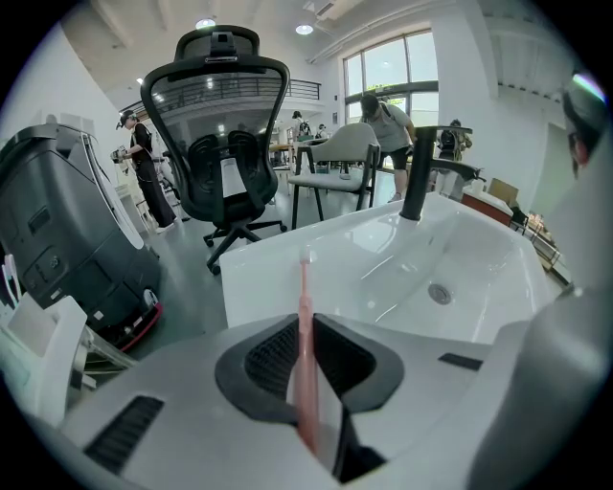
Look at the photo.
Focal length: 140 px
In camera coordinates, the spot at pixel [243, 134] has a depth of 498 mm.
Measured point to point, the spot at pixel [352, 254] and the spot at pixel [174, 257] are 1380 mm apart.
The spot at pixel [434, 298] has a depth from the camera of 227 mm.
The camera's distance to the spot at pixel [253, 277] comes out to 156 mm.
